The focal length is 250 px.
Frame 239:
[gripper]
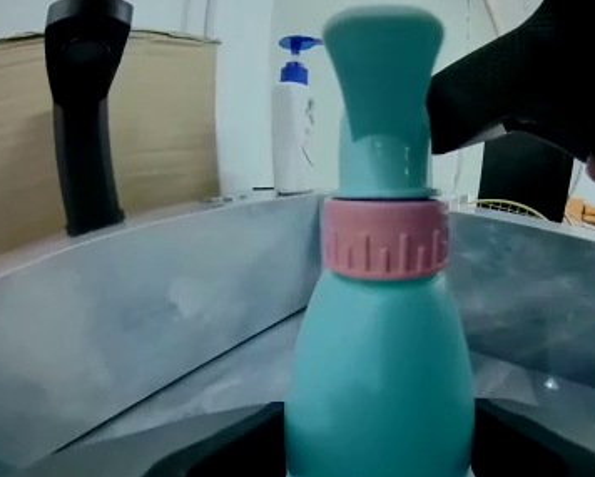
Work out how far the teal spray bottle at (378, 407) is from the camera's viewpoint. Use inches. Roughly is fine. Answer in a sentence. The depth is 2 inches.
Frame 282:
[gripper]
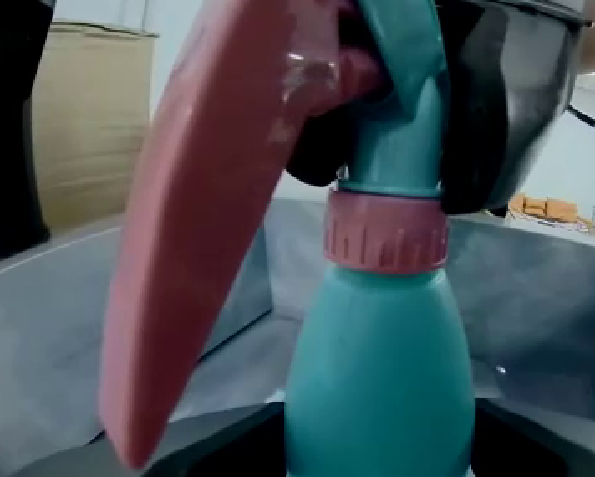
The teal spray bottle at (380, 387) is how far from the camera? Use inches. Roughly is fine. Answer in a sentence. That's 2 inches.
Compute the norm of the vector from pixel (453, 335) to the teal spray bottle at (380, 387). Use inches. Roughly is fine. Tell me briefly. Somewhere around 1 inch.
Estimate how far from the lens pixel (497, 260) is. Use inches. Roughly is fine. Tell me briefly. Roughly 6 inches.
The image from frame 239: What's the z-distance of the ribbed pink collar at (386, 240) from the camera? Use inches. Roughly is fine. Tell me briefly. Roughly 2 inches from the viewpoint.
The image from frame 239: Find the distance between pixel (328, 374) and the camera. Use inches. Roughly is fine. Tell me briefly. About 2 inches.
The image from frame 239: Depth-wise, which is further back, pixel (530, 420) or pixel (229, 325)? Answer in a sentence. Pixel (229, 325) is the more distant one.
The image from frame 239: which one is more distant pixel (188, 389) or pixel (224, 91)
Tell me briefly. Pixel (224, 91), by depth.
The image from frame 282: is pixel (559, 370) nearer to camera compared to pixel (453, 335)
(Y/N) N
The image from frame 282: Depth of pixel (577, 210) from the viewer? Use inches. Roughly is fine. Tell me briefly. Maybe 82 inches.
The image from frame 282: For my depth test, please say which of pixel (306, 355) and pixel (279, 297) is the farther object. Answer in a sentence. I'd go with pixel (279, 297).
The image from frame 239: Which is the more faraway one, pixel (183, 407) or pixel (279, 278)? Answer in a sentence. Pixel (279, 278) is further away.
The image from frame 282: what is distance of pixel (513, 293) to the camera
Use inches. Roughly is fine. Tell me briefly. Roughly 6 inches from the viewpoint.
